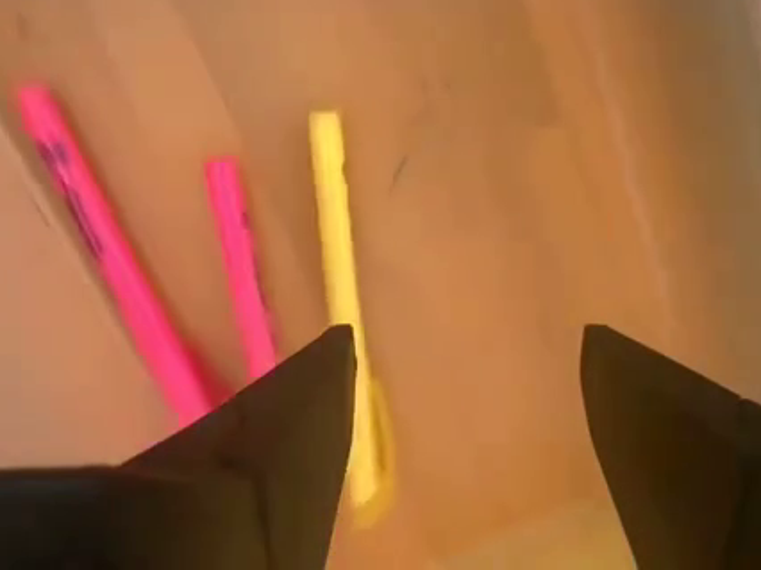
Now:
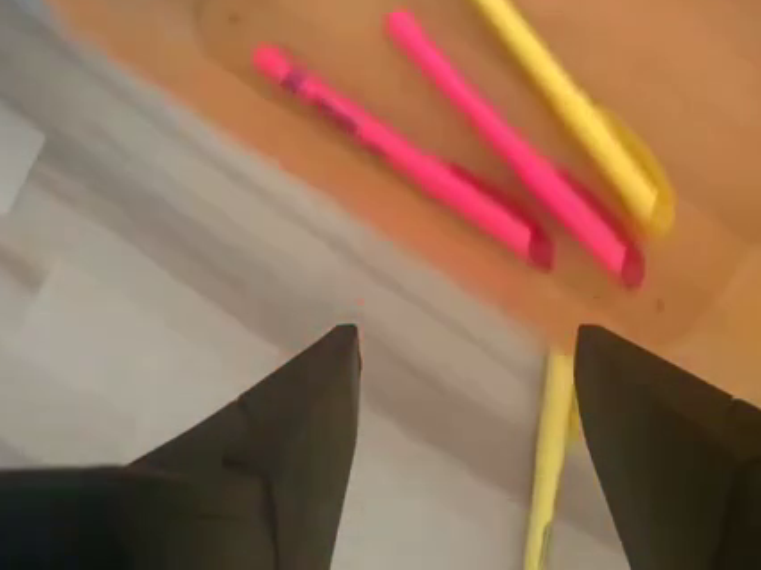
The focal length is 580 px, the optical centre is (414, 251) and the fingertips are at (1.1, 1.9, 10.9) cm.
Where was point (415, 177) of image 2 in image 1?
[148, 351]
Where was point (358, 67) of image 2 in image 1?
[153, 192]
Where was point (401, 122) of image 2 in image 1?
[160, 278]
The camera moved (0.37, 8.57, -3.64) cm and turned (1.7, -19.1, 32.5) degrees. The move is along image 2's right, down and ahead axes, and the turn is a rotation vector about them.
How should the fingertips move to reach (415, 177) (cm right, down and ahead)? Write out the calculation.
Same point in image 1: (148, 351)
Lens distortion: small
With the camera's turn undone = (148, 351) rotated by (-1.7, 19.1, -32.5) degrees = (439, 429)
Parallax in y = 429 − 177 = 252 px
Pixels from centre = 429 − 251 = 178 px
Depth = (focal length × move down − pixels from centre × move ahead) ÷ parallax = (580 × 8.57 − 178 × (-3.64)) ÷ 252 = (4970.6 − (-647.92)) ÷ 252 = 5618.52 ÷ 252 = 22.3 cm
Right of the camera = (x − centre x) × depth ÷ focal length = (415 − 414) × 22.3 ÷ 580 = 0.0 cm
Down from the camera = (y − centre y) × depth ÷ focal length = (177 − 251) × 22.3 ÷ 580 = -2.8 cm
Offset = (right, down, depth) − fingertips = (0.0, -2.8, 22.3) − (1.1, 1.9, 10.9) = (-1.1, -4.7, 11.4) cm
Between the fingers? no
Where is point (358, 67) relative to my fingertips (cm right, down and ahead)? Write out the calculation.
Same point in image 1: (153, 192)
Lens distortion: small
With the camera's turn undone = (153, 192) rotated by (-1.7, 19.1, -32.5) degrees = (366, 299)
Parallax in y = 299 − 67 = 232 px
Pixels from centre = 299 − 251 = 48 px
Depth = (focal length × move down − pixels from centre × move ahead) ÷ parallax = (580 × 8.57 − 48 × (-3.64)) ÷ 232 = (4970.6 − (-174.72)) ÷ 232 = 5145.32 ÷ 232 = 22.2 cm
Right of the camera = (x − centre x) × depth ÷ focal length = (358 − 414) × 22.2 ÷ 580 = -2.1 cm
Down from the camera = (y − centre y) × depth ÷ focal length = (67 − 251) × 22.2 ÷ 580 = -7.0 cm
Offset = (right, down, depth) − fingertips = (-2.1, -7.0, 22.2) − (1.1, 1.9, 10.9) = (-3.2, -8.9, 11.3) cm
Between the fingers? no
